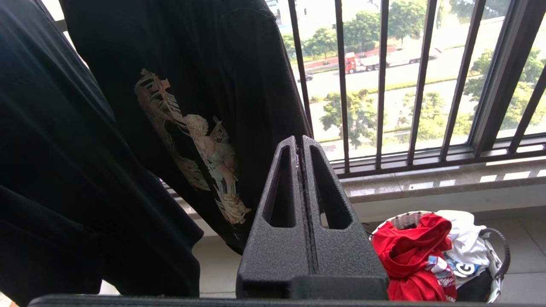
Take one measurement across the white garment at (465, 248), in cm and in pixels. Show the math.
True size ≈ 20.9 cm
Edge pixels: (458, 211), (472, 278)
Size in the image = √((472 - 458)² + (278 - 211)²) = 68 px
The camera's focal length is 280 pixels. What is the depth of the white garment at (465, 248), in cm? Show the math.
Depth = focal length × true size / size in the image = 280 × 20.9 / 68 = 86.1 cm
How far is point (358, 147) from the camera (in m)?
1.147
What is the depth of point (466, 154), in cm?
111.7
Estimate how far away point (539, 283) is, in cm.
102.1
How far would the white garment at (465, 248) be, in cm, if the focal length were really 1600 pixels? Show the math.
Depth = focal length × true size / size in the image = 1600 × 20.9 / 68 = 491.8 cm
